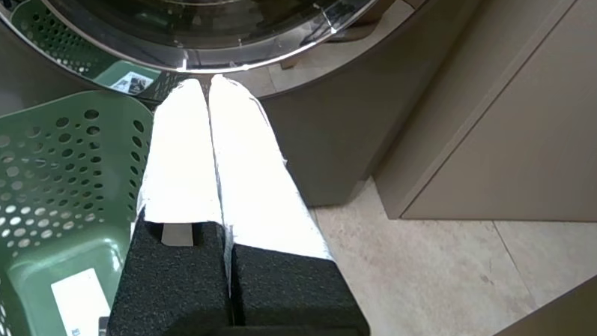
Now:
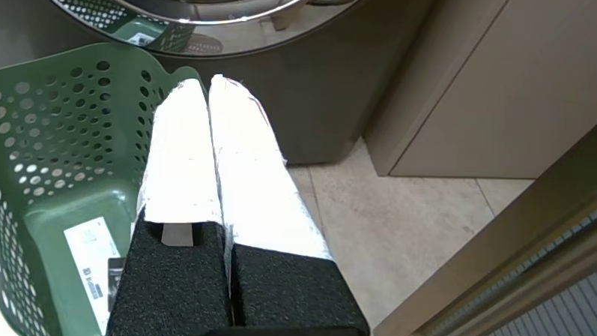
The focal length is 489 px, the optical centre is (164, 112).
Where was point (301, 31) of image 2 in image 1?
[313, 76]
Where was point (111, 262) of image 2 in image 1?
[101, 321]
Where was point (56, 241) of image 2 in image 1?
[43, 298]
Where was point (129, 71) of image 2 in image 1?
[119, 120]
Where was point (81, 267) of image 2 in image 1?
[69, 327]
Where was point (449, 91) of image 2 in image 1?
[470, 137]
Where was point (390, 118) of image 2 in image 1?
[403, 159]
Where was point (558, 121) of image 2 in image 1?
[586, 165]
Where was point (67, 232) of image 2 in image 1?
[55, 286]
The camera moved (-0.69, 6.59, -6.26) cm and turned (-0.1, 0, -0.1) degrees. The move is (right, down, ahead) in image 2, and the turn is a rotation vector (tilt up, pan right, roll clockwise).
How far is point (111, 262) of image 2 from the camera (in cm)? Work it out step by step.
Match in image 1: (101, 321)
Lens distortion: small
Without the rotation = (101, 321) rotated by (0.1, 0, 0.1) degrees = (101, 320)
Parallax in y = 320 - 262 = 58 px
Pixels from centre = 320 - 112 = 208 px
Depth = (focal length * move down - pixels from centre * move ahead) / parallax = (489 * 6.59 - 208 * (-6.26)) / 58 = (3222.51 - (-1302.08)) / 58 = 4524.59 / 58 = 78.0 cm
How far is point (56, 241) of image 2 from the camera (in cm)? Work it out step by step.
Match in image 1: (43, 298)
Lens distortion: small
Without the rotation = (43, 298) rotated by (0.1, 0, 0.1) degrees = (43, 297)
Parallax in y = 297 - 241 = 56 px
Pixels from centre = 297 - 112 = 185 px
Depth = (focal length * move down - pixels from centre * move ahead) / parallax = (489 * 6.59 - 185 * (-6.26)) / 56 = (3222.51 - (-1158.1)) / 56 = 4380.61 / 56 = 78.2 cm
